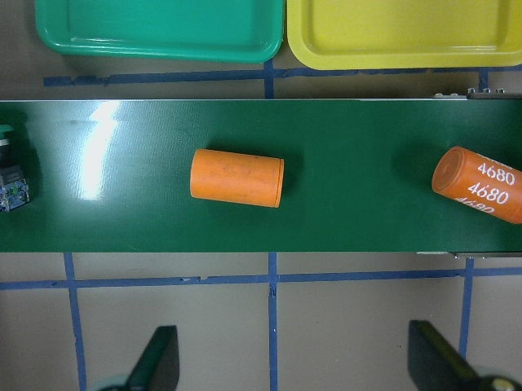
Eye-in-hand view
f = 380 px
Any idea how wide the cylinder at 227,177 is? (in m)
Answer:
About 0.04 m across.
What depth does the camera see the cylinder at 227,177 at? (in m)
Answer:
Roughly 0.33 m.
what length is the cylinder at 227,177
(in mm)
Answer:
80 mm end to end.
